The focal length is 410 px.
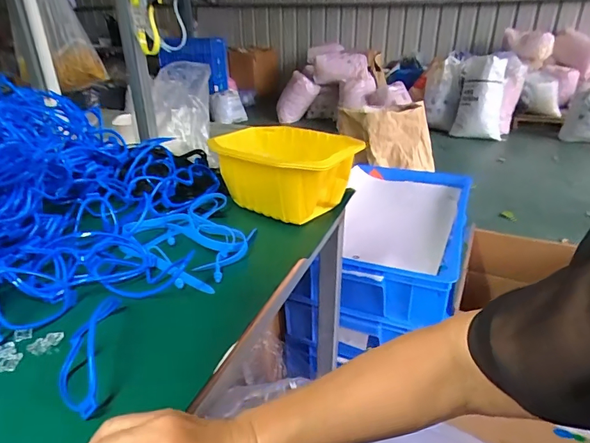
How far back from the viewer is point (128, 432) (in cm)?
28.8

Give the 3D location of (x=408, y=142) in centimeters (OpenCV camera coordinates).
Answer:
(45.7, -31.8, 166.5)

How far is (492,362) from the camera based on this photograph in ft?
0.981

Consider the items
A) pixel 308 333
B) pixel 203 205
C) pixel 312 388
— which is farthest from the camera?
pixel 308 333

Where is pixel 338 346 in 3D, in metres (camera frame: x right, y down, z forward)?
(0.108, 0.310, 1.031)

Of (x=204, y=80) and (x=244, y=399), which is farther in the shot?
(x=204, y=80)

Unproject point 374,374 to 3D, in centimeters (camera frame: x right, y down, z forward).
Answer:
(6.5, 12.7, 34.2)

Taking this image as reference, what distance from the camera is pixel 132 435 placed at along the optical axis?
284 millimetres

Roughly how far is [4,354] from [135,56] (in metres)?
0.617

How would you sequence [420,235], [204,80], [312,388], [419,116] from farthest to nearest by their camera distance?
[419,116], [420,235], [204,80], [312,388]

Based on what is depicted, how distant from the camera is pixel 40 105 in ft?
2.494

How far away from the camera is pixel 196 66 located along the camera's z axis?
96.6cm

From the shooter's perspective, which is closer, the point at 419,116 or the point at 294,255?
the point at 294,255

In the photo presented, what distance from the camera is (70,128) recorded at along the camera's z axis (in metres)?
0.777

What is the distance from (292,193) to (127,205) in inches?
11.99

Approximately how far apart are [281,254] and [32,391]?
0.390 meters

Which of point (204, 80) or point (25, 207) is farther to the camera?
point (204, 80)

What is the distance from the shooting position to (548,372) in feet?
0.838

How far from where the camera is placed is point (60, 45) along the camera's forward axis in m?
0.948

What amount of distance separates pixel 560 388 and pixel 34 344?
46.7cm

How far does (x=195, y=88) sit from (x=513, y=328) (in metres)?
0.863

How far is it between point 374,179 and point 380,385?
1.097 metres

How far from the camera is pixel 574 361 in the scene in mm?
243
